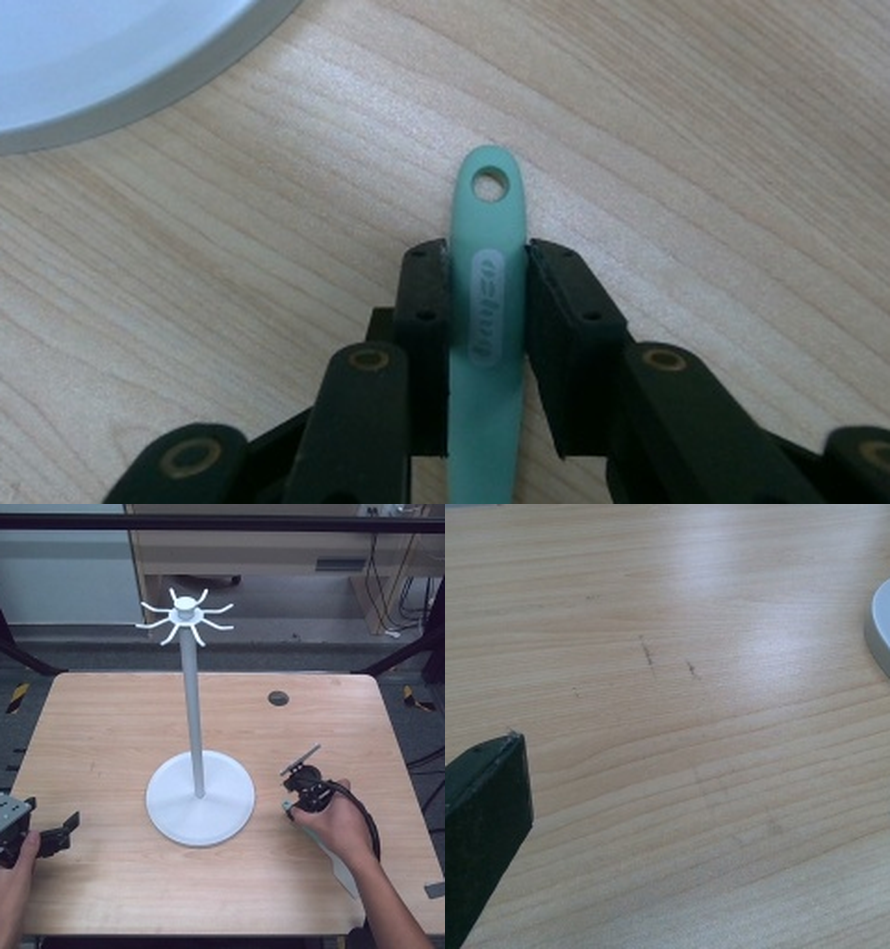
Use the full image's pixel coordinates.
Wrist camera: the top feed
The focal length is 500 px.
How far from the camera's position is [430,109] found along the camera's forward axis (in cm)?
11.3

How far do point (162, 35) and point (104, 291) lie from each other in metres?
0.06

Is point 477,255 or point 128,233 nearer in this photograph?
point 477,255

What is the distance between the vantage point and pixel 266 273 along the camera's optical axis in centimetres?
11.3

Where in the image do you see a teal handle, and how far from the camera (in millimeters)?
[489,319], 90 millimeters

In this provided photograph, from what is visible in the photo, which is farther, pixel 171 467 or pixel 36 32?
pixel 36 32

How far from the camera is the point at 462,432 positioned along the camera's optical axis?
0.09 m

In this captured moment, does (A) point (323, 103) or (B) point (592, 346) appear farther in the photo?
(A) point (323, 103)

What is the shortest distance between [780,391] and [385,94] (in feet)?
0.37

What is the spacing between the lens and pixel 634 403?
0.06 meters

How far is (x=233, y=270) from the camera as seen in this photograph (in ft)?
0.37

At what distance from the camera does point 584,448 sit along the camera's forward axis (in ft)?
0.26

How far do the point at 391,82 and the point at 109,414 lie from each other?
0.10 metres

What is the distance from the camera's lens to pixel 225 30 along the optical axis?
104mm

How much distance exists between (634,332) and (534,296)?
1.51 inches

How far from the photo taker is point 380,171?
0.11 metres

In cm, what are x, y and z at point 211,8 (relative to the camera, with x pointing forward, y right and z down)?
(10.3, -4.9, -5.1)

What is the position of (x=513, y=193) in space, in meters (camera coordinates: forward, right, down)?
(0.092, 0.013, -0.011)
